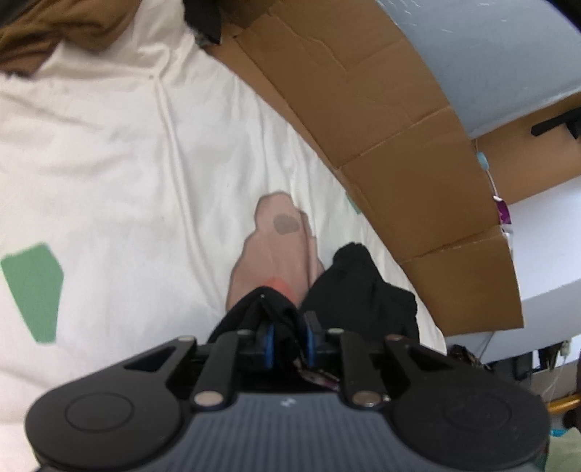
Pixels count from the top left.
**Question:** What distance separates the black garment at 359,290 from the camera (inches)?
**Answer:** roughly 9.7 in

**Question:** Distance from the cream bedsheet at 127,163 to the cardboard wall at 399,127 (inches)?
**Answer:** roughly 14.1 in

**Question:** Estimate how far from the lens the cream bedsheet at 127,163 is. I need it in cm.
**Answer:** roughly 15.6 cm

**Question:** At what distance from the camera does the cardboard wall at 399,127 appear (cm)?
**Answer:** roughly 34.4 cm

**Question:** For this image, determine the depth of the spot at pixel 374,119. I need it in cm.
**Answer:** roughly 35.2 cm

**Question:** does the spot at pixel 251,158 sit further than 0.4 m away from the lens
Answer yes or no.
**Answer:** no

